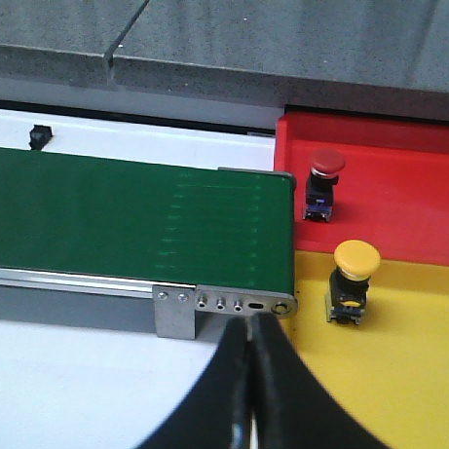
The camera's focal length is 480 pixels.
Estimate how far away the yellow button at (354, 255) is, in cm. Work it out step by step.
Physical size ≈ 3.5 cm
Endpoints: (342, 243), (371, 273)
Size in the image = sqrt((371 - 342)^2 + (273 - 243)^2) = 42 px
Distance = focal length * physical size / size in the image = 480 * 3.5 / 42 = 40.0 cm
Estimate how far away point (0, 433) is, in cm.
34.7
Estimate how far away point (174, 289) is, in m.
0.371
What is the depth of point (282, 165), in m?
0.558
